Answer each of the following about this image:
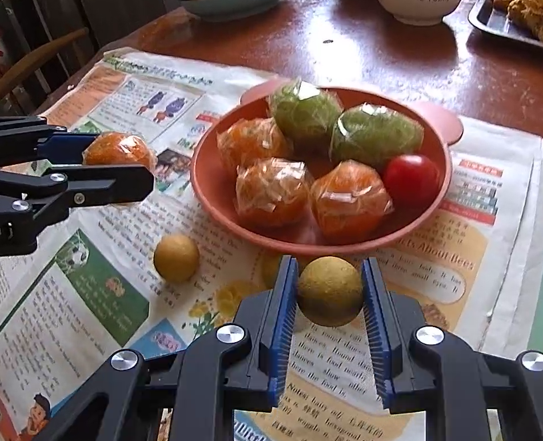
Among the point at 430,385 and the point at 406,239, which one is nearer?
the point at 430,385

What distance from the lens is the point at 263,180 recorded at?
0.184 meters

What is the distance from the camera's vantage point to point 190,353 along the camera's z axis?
79mm

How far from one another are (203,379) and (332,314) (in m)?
0.054

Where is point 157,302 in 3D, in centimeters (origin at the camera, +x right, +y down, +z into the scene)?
(-6.7, 4.8, 19.4)

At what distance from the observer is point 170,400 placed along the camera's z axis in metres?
0.075

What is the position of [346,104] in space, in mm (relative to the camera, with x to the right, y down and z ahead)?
(52, -83, 236)

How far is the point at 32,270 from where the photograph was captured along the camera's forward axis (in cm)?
23.2

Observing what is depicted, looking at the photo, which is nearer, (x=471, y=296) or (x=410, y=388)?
(x=410, y=388)

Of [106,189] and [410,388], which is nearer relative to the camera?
[410,388]

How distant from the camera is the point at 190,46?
1.368ft

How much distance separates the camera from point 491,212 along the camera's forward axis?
173 mm

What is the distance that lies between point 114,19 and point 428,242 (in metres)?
1.157

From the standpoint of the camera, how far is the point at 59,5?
104.6 cm

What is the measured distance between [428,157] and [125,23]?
107.5 centimetres

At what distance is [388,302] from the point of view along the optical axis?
0.095 meters

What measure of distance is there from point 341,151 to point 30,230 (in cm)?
15.8
